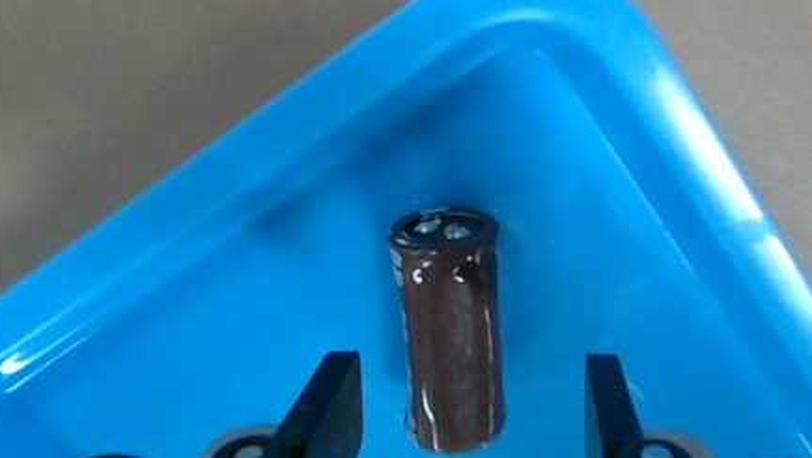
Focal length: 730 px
the dark brown capacitor span ... 7 centimeters
